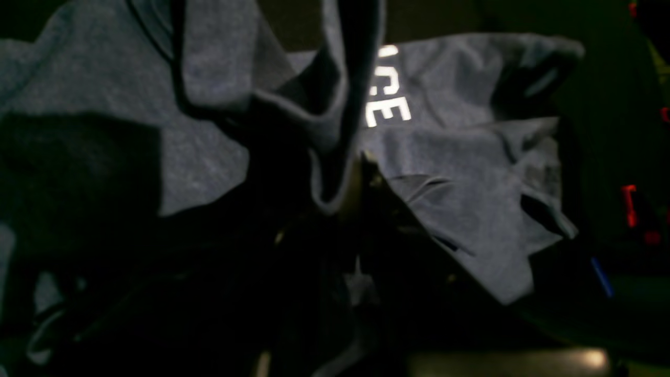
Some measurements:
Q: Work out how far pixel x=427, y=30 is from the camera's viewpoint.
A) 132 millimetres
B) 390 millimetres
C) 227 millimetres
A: C
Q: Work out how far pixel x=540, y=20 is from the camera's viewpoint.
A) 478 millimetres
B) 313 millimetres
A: B
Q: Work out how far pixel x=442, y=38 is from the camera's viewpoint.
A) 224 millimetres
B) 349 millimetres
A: A
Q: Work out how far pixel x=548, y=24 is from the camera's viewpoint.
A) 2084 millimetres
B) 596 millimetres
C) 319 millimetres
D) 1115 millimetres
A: C
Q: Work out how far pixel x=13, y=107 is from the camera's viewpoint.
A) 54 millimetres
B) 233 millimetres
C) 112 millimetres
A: C
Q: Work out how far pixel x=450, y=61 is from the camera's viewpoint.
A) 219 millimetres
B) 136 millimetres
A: A
